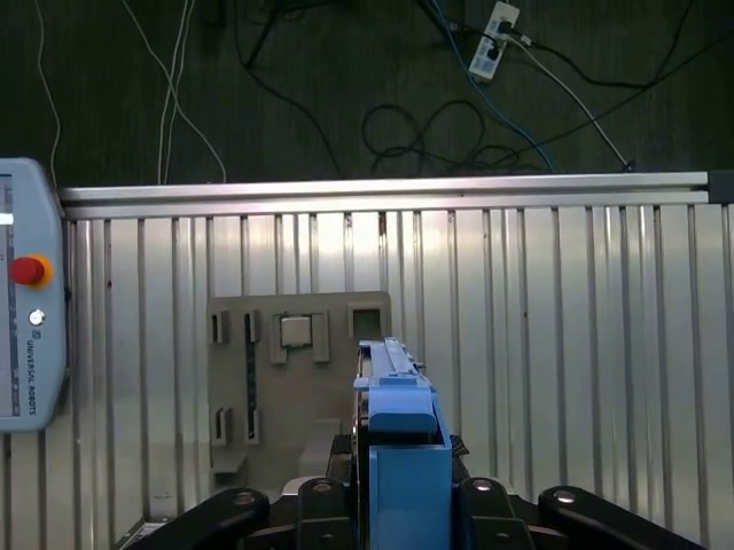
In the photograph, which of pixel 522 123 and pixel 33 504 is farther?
pixel 522 123

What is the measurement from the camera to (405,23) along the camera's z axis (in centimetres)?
137.4

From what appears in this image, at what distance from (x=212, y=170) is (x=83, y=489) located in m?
1.039

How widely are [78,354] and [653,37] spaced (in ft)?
5.643

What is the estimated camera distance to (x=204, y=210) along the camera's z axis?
525 mm

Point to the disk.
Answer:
(398, 441)

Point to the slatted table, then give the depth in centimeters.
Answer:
(551, 343), 52.3 centimeters

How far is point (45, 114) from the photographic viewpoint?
1391mm

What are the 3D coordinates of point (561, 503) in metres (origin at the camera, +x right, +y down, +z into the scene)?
(0.047, 0.053, 0.107)

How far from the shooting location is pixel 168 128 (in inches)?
54.34

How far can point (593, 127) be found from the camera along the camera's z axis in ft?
4.524

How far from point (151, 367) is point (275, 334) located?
0.500 feet

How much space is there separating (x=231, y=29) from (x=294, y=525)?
5.143 ft

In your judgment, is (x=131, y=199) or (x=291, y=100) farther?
(x=291, y=100)

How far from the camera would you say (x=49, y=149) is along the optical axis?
1.388m

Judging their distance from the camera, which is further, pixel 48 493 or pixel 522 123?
pixel 522 123

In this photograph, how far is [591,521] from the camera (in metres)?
0.100

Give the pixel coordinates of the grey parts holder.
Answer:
(229, 378)

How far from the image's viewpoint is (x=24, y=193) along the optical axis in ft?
1.593

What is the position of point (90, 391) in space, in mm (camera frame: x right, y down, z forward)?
(-317, 129, 521)
